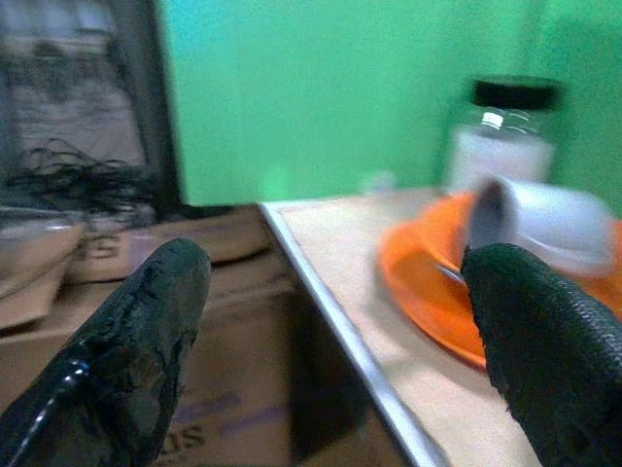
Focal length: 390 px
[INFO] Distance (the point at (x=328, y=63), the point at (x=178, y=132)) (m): 0.20
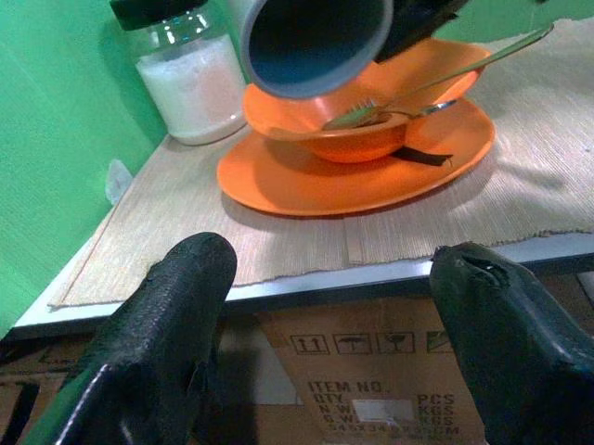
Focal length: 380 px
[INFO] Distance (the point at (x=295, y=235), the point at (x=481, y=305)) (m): 0.20
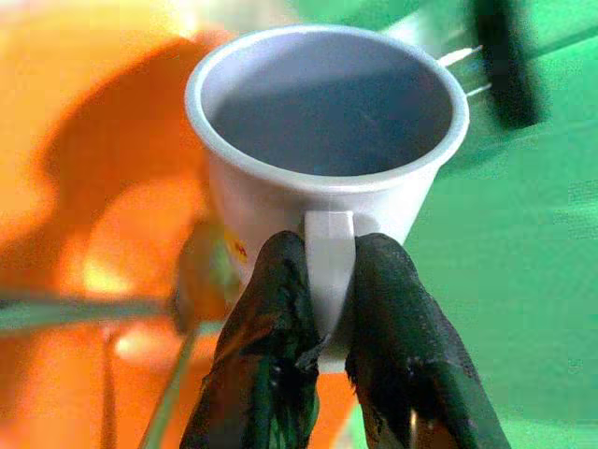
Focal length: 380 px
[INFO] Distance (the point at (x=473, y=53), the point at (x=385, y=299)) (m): 0.22
